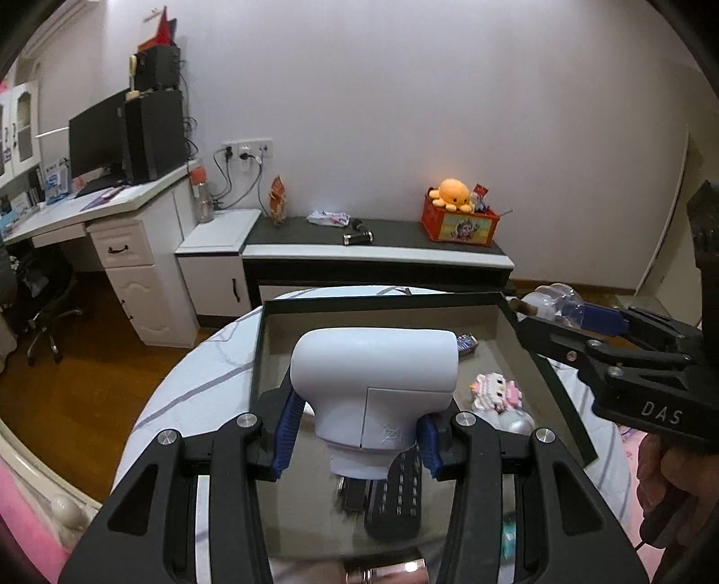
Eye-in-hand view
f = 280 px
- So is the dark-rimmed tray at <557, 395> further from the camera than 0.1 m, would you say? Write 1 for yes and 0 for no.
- 1
